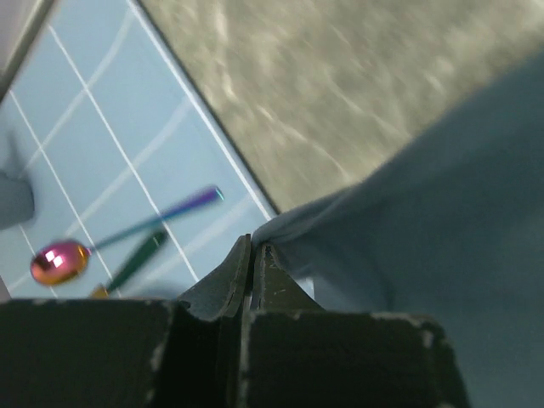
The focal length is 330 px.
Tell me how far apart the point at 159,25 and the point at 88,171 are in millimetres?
137

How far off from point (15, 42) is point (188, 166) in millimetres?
248

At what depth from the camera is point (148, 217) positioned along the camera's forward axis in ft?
0.877

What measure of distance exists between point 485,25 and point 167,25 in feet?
0.665

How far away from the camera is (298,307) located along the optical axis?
7.7 centimetres

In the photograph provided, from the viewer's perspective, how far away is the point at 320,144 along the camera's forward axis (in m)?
0.206

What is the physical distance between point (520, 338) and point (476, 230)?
63mm

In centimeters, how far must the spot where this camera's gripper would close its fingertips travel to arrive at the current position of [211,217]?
10.1

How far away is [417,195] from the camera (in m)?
0.197

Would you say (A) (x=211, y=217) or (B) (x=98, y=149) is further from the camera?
(B) (x=98, y=149)

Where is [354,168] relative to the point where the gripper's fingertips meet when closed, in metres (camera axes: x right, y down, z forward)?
(0.056, -0.040, 0.050)

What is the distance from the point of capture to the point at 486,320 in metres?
0.190

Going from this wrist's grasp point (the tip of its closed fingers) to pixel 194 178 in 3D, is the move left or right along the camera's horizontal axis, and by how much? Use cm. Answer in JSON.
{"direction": "left", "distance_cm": 5.0}

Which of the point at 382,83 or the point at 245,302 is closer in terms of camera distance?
the point at 245,302

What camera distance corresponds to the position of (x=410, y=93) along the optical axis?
0.598 feet

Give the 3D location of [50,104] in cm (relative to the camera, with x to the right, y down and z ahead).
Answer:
(-20.1, -9.3, 30.0)

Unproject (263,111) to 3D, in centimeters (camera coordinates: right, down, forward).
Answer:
(-0.5, -6.2, 21.9)

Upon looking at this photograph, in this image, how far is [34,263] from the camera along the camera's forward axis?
11.56 inches

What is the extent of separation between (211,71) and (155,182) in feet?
0.307

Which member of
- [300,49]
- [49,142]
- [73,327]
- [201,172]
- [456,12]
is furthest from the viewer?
[49,142]

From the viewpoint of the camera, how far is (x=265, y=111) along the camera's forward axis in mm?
218

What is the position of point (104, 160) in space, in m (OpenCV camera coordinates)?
(-0.142, -0.039, 0.281)

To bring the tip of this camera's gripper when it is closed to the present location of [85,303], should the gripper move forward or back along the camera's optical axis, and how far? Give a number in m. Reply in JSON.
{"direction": "back", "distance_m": 0.115}

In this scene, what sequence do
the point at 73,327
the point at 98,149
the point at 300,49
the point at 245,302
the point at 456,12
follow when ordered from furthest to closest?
the point at 98,149, the point at 300,49, the point at 456,12, the point at 245,302, the point at 73,327

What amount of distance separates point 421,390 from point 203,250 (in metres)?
0.230

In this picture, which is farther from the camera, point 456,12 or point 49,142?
point 49,142

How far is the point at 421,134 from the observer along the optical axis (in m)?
0.182
